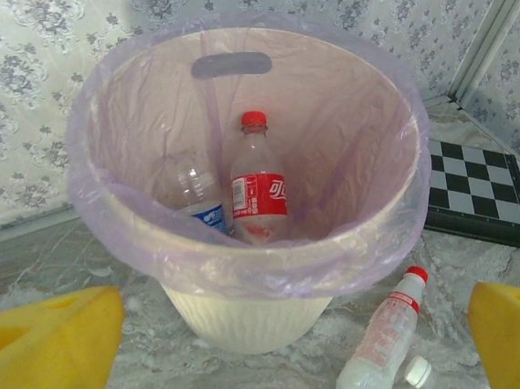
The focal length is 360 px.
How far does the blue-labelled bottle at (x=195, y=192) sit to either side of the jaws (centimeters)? I'd say 12.1 centimeters left.
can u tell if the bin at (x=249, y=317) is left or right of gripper Left, judging by the image.
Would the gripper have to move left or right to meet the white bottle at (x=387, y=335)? Right.
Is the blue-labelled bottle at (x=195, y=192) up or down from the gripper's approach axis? It's down in the gripper's frame.
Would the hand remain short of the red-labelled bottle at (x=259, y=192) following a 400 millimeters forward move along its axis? no
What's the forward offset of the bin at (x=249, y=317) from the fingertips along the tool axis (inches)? Still 6.1 inches.
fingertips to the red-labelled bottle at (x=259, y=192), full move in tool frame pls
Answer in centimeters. Move the gripper 3.6 centimeters left, 11.7 centimeters down and 27.1 centimeters forward.
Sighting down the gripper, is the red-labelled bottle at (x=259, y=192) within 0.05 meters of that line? no
